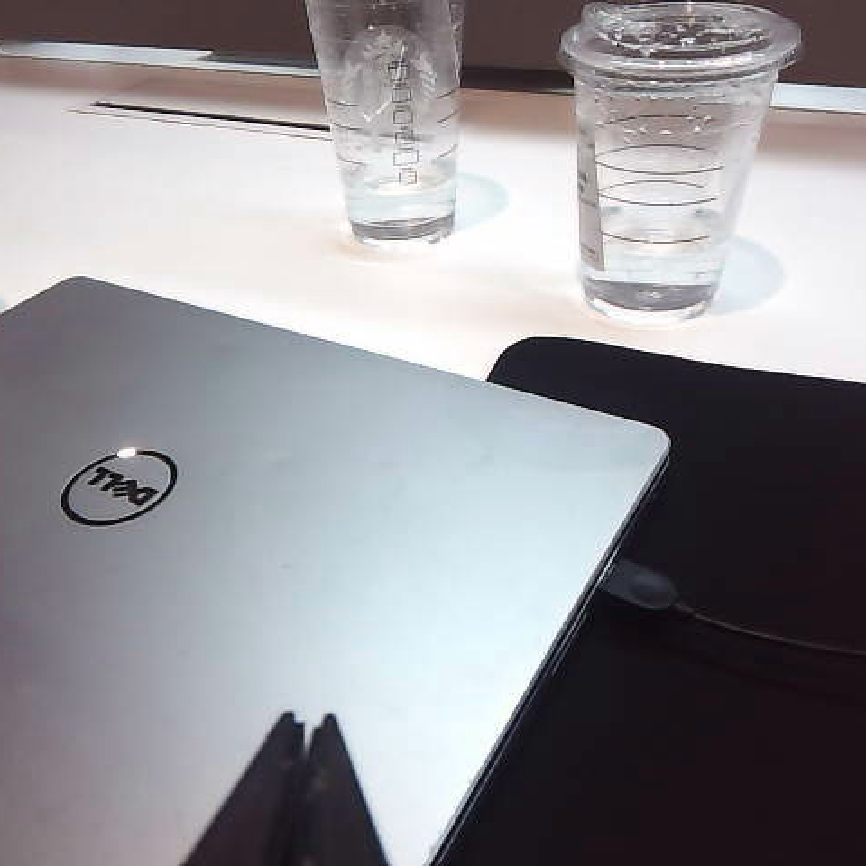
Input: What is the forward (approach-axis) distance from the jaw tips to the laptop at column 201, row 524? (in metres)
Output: 0.155 m
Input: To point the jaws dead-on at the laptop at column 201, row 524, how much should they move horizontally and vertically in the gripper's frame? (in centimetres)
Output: Left 5.7 cm; down 8.9 cm
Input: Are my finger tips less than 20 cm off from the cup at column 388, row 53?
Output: Nope
